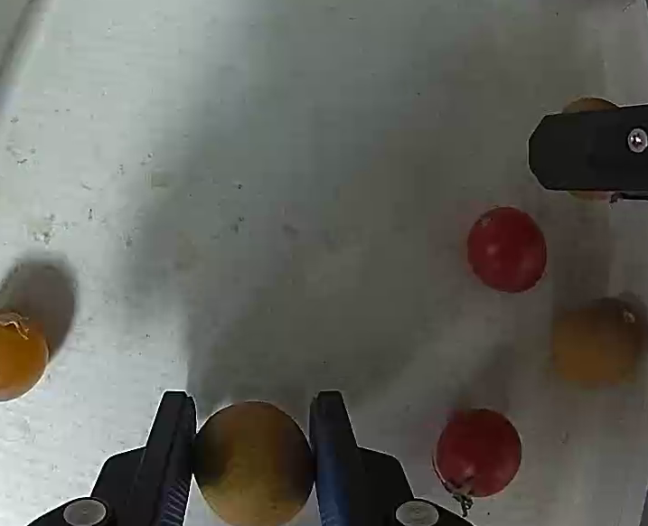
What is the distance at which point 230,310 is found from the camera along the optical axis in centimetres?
14.1

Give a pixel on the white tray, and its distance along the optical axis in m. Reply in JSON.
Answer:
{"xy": [294, 81], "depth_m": 0.158}

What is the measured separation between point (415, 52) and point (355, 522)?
0.142 meters

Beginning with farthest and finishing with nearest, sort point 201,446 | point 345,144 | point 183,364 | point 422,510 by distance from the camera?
point 345,144
point 183,364
point 201,446
point 422,510

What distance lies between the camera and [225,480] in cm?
10.9

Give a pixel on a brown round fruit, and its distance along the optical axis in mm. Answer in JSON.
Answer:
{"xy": [252, 465], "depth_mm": 109}

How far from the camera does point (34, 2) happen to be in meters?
0.146

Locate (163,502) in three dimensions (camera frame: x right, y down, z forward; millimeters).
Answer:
(-26, 41, 86)

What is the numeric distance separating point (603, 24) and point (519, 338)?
12.9 centimetres

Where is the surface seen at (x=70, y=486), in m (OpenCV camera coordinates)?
(-0.063, 0.058, 0.123)

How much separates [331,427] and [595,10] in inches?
7.19

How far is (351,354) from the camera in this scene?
5.75 inches

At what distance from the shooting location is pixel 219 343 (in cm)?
13.9

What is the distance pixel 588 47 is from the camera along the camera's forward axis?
0.624 ft

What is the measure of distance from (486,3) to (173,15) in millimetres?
111

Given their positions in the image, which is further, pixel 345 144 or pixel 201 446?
pixel 345 144

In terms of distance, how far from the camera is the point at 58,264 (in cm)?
13.4

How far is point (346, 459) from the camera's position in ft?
0.321
